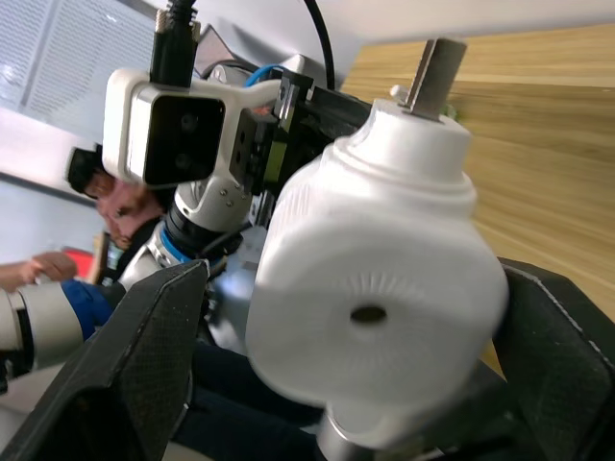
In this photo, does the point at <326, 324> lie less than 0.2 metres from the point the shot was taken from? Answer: yes
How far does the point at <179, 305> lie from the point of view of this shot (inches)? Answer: 3.2 inches
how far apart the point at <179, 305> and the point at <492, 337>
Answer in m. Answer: 0.070 metres
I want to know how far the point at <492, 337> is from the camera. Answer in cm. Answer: 8.5 centimetres
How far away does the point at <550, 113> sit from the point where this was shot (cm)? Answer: 33.8 centimetres
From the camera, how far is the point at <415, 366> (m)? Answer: 0.090 metres
